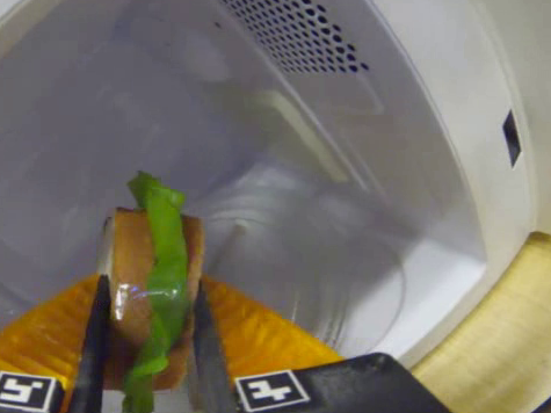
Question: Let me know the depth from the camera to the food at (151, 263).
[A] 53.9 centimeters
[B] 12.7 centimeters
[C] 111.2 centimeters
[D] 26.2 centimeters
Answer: [B]

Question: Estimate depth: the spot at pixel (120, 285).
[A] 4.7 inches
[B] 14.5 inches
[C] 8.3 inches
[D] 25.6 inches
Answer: [A]

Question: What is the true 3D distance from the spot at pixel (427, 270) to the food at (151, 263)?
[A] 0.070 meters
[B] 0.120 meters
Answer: [B]

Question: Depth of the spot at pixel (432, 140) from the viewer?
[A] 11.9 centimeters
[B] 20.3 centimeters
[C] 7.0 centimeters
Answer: [A]

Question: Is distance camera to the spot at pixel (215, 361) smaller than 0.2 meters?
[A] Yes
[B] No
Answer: [A]

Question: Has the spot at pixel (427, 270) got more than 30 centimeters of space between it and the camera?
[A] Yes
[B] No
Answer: [B]

